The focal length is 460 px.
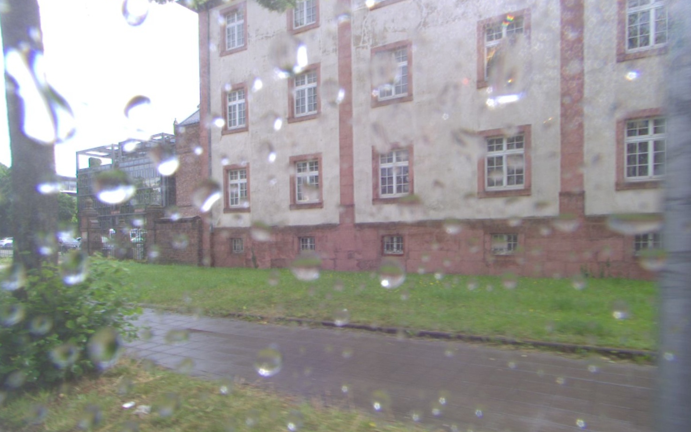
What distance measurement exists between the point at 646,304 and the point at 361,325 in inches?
178

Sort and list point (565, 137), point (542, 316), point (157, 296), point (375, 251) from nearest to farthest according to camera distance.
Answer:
point (542, 316) → point (157, 296) → point (565, 137) → point (375, 251)

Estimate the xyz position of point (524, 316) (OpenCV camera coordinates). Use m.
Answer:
(2.53, 1.36, 6.44)

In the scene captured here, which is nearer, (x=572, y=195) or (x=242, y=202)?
(x=572, y=195)

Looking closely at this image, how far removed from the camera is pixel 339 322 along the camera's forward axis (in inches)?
265

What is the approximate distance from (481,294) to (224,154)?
14864mm

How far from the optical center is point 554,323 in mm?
5990

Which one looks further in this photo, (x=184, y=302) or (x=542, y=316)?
(x=184, y=302)

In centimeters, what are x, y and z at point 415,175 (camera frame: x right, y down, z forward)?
(236, -132, 1575)

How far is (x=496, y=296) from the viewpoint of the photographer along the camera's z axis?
27.2 feet

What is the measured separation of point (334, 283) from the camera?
10.8m

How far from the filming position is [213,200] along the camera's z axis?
821 inches

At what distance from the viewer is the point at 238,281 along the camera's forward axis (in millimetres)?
11781

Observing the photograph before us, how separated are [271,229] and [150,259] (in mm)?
7820

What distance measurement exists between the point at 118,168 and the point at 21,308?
276ft

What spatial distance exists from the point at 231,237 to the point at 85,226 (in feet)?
37.5

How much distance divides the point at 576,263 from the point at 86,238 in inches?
988

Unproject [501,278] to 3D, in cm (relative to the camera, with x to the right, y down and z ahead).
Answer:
(412, 159, 1213)

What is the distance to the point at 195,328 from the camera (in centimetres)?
708

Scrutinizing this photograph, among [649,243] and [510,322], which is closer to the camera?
[510,322]

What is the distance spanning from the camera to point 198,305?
8552 millimetres

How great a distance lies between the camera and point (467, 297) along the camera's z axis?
8191mm

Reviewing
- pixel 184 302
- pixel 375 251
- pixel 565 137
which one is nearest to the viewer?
pixel 184 302
